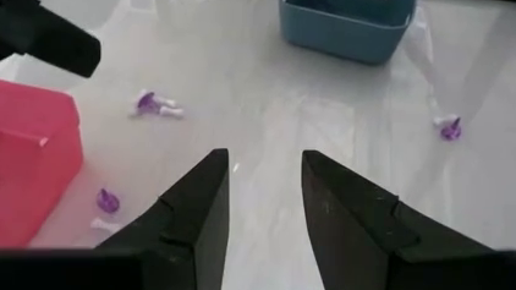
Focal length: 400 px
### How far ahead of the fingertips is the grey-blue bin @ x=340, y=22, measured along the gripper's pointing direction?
About 34.0cm

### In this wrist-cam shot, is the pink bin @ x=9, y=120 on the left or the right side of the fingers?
Left

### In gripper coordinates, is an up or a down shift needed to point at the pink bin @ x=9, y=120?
Down

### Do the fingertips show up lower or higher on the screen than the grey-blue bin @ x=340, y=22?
Lower

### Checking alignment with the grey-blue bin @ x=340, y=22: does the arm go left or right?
Right

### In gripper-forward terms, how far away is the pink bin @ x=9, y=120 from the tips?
About 24.7cm

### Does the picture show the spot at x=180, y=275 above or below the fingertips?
Below

